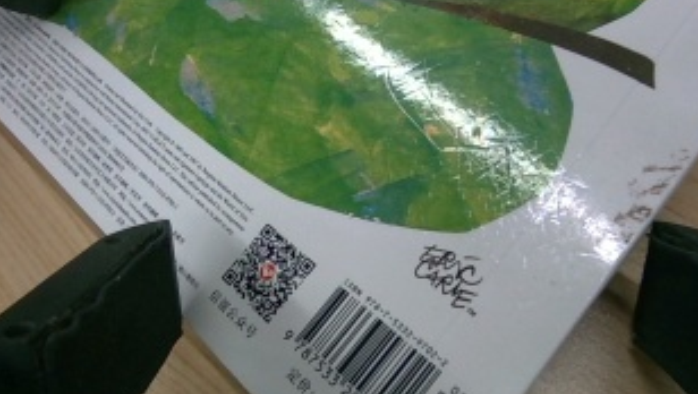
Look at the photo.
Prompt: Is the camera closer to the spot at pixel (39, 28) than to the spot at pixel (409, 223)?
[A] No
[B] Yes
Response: [A] No

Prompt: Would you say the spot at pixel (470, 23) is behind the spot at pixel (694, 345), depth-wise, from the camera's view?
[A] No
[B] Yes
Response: [B] Yes

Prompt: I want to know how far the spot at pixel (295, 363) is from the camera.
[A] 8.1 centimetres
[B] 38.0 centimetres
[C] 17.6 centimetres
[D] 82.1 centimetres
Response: [A] 8.1 centimetres

